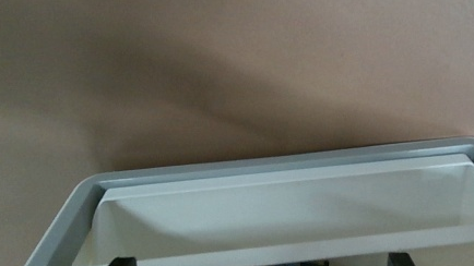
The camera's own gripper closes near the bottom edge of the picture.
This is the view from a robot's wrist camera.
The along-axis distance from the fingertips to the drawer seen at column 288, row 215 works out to 0.12 m.
